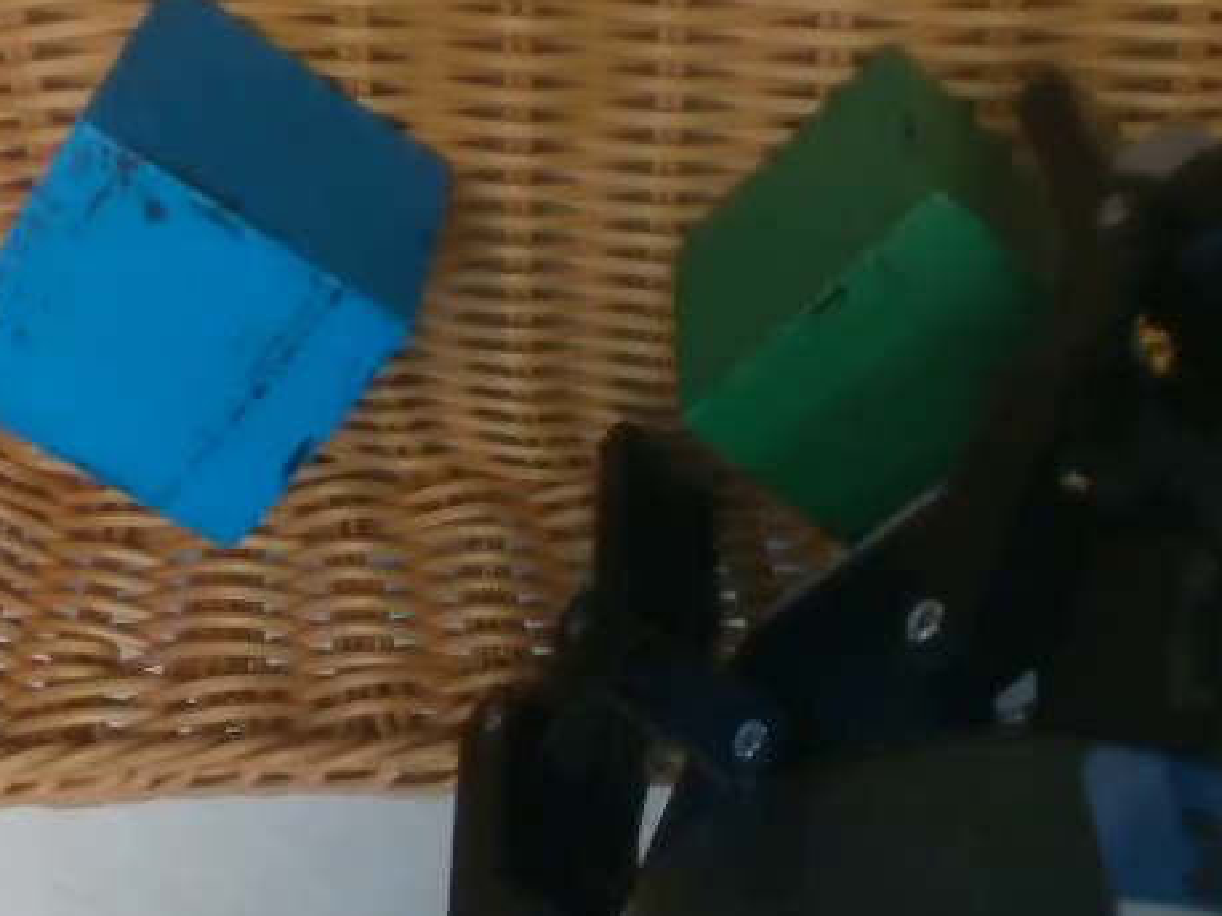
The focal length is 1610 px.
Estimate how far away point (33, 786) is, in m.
0.276
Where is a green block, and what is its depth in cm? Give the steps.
Position in the image: (842, 339)
Endpoints: (727, 460), (1002, 145)
Size in the image = √((1002 - 727)² + (460 - 145)²) = 418 px
Physical size ≈ 6.2 cm
Depth = focal length × physical size / size in the image = 1610 × 6.2 / 418 = 23.9 cm
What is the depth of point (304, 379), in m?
0.224
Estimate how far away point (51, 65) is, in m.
0.252
